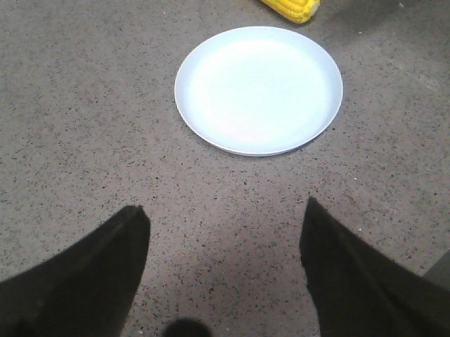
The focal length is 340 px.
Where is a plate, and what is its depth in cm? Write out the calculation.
Position in the image: (258, 89)
Endpoints: (174, 91), (342, 91)
Size in pixels = 342 − 174 = 168 px
True size ≈ 18.1 cm
Depth = focal length × true size ÷ size in pixels = 340 × 18.1 ÷ 168 = 36.6 cm
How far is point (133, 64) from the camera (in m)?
0.435
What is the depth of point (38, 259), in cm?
31.4
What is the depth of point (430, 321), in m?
0.061
